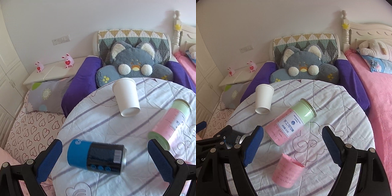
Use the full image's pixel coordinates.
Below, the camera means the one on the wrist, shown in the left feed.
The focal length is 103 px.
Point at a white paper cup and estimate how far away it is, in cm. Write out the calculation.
Pixel: (126, 97)
Opposite edges: (122, 77), (129, 116)
Size in pixels = √((129 - 122)² + (116 - 77)²) = 40 px
Real size ≈ 10.8 cm
Distance from the camera = focal length · real size / size in pixels = 103 · 10.8 / 40 = 27.8 cm
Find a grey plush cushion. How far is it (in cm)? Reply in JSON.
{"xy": [133, 66], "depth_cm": 72.5}
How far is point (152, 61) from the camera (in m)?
0.699
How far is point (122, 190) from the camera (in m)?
0.168
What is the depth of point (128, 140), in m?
0.238
